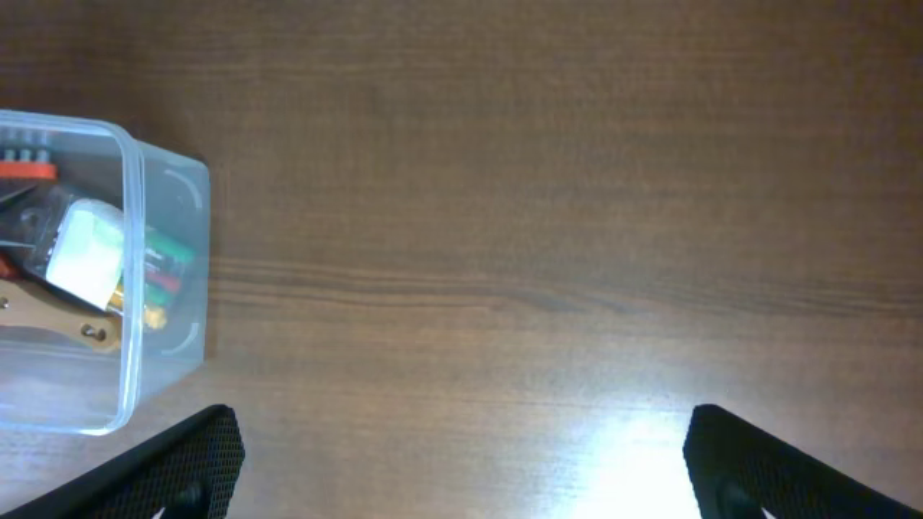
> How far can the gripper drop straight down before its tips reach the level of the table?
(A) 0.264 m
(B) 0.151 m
A
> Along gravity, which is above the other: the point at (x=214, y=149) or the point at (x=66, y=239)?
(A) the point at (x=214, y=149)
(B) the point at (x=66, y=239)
B
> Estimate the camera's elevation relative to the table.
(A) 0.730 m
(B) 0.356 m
B
